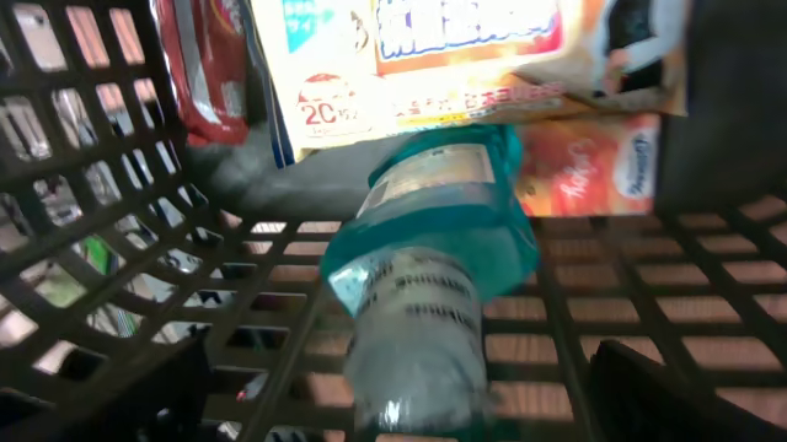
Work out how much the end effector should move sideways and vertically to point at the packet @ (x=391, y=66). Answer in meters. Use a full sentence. Move 0.002 m left and 0.054 m up to align with the packet @ (x=391, y=66).
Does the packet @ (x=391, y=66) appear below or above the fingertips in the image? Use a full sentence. In the image, the packet @ (x=391, y=66) is above the fingertips.
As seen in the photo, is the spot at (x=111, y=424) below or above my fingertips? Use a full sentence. The spot at (x=111, y=424) appears below the fingertips in the photo.
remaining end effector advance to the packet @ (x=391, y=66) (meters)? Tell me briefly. 0.135 m ahead.
